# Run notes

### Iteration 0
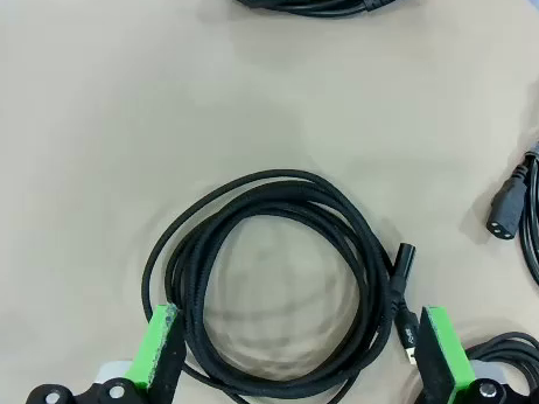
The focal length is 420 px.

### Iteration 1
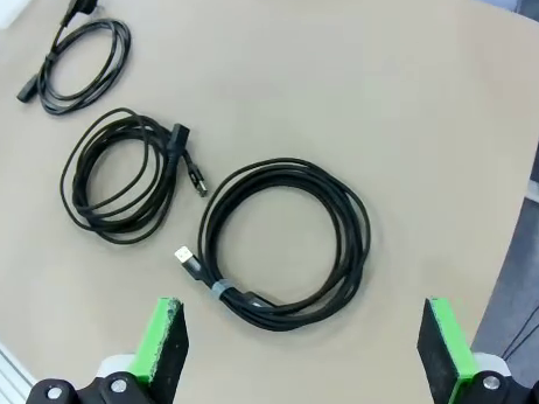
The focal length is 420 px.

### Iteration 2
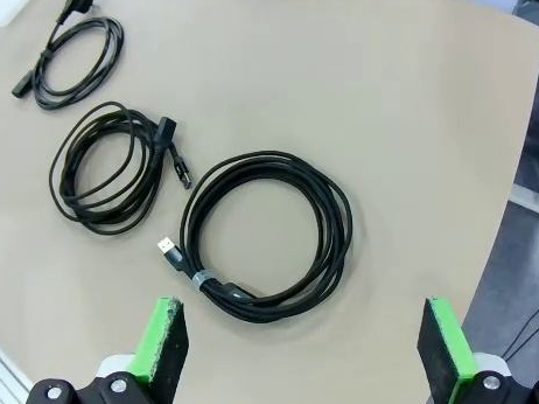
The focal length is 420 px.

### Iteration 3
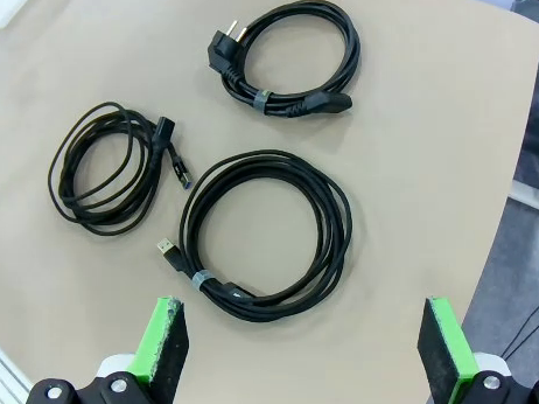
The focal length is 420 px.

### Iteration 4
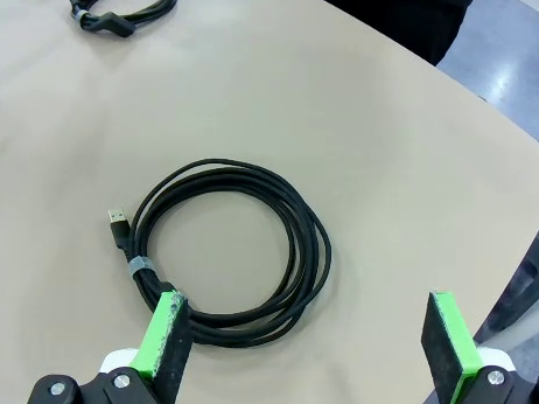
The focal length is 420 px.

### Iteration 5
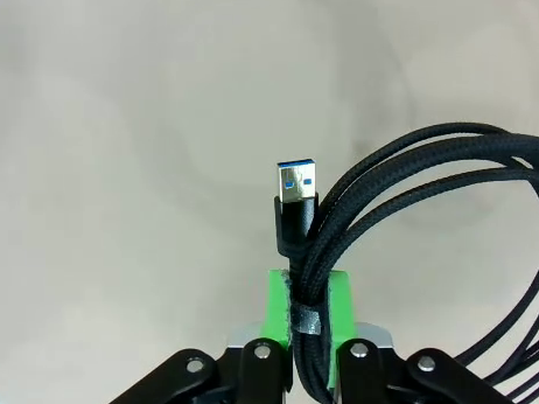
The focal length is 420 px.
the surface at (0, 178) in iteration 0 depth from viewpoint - 24 centimetres
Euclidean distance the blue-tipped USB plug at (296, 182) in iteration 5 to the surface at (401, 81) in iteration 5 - 12 centimetres
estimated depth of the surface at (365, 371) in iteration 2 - 31 centimetres
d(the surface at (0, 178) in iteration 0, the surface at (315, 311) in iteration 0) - 22 centimetres
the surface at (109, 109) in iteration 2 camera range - 48 centimetres
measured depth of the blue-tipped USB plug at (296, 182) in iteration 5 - 14 centimetres
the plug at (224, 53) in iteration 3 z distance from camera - 41 centimetres
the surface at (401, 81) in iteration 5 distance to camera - 22 centimetres
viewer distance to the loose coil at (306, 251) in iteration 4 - 31 centimetres
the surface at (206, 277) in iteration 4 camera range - 31 centimetres
